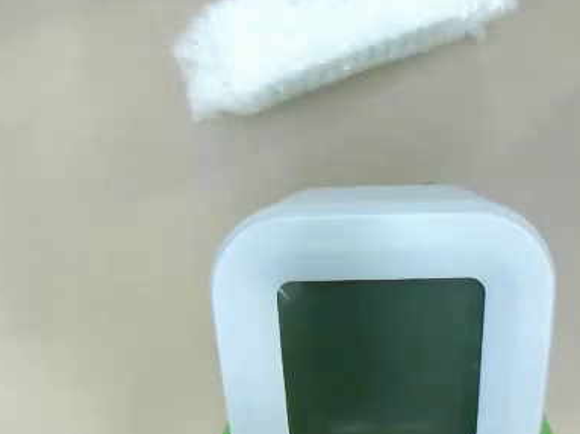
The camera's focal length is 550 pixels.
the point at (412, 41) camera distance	28.3 centimetres
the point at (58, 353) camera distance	35.6 centimetres
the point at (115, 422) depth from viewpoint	35.9 centimetres
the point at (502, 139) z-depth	33.4 centimetres
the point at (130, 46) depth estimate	33.7 centimetres
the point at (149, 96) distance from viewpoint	33.9 centimetres
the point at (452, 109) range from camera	33.3 centimetres
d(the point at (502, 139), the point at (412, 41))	9.8 centimetres
